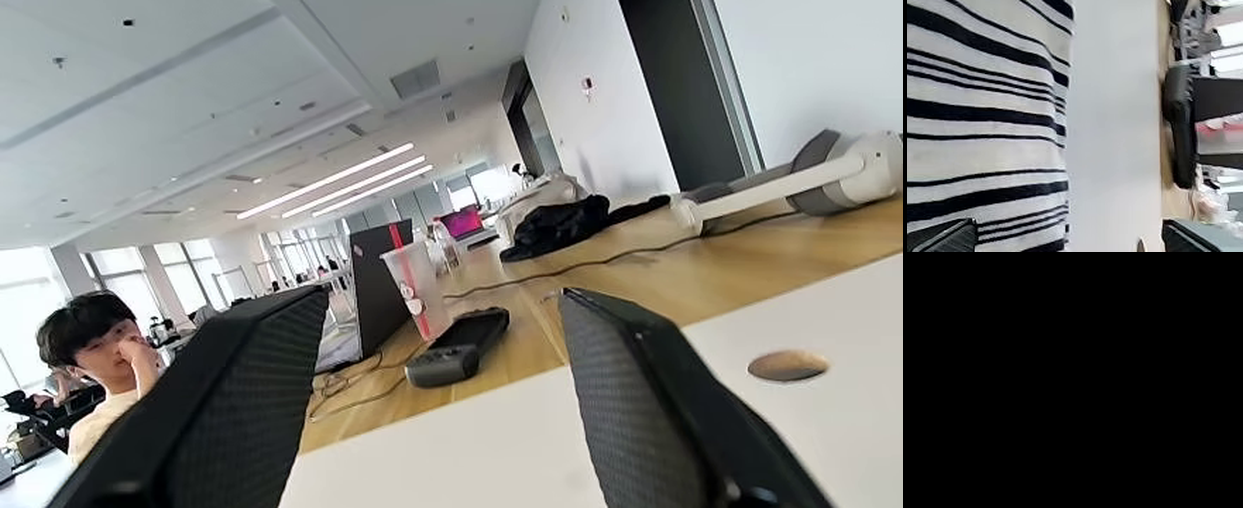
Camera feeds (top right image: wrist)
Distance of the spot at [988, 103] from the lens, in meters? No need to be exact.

The spot at [988, 103] sits about 0.13m away.

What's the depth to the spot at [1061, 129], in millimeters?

About 177mm.

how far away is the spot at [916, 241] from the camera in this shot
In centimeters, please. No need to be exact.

Maybe 8cm.

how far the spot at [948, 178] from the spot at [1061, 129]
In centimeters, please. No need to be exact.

About 8cm.

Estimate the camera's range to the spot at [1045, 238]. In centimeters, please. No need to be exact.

Looks like 14cm.

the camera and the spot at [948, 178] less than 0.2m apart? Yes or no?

yes

